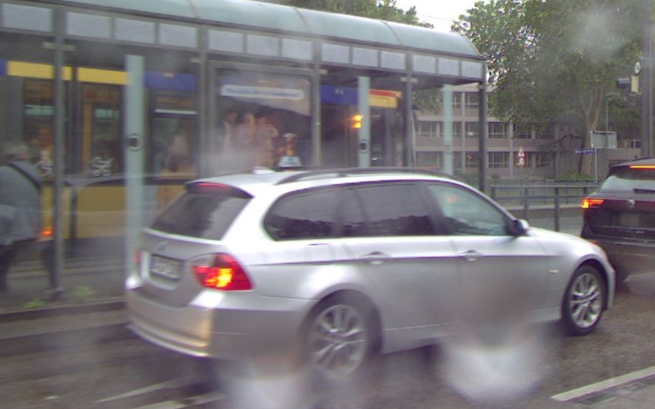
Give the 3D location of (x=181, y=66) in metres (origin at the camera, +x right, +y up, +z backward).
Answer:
(-1.79, 1.63, -9.01)

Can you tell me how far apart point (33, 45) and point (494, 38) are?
153ft

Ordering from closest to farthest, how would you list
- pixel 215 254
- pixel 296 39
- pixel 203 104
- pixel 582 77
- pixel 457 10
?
pixel 215 254 < pixel 203 104 < pixel 296 39 < pixel 582 77 < pixel 457 10

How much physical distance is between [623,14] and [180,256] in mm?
53038

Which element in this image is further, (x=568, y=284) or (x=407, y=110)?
(x=407, y=110)

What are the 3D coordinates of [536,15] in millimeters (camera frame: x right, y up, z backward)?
(14648, 12726, -49575)

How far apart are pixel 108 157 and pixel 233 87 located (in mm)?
3119

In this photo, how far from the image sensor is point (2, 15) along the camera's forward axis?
20.7 feet

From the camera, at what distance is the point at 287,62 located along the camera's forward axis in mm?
8062

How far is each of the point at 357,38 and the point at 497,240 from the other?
3594mm

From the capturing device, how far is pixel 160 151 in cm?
1016

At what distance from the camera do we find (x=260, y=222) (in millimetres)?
4750

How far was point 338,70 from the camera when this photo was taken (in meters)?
10.3

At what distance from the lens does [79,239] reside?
31.4 feet

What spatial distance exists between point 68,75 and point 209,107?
117 inches

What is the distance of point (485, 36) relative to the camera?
171 feet

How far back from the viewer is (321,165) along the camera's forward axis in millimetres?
7997

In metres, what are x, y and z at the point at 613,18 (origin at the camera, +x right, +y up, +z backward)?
(19.62, 12.25, -48.29)

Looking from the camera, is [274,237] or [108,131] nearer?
[274,237]

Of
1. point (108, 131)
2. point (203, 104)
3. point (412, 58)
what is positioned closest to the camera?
point (203, 104)

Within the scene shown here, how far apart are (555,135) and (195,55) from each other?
73169mm

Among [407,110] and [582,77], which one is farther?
[582,77]

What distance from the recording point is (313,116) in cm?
815
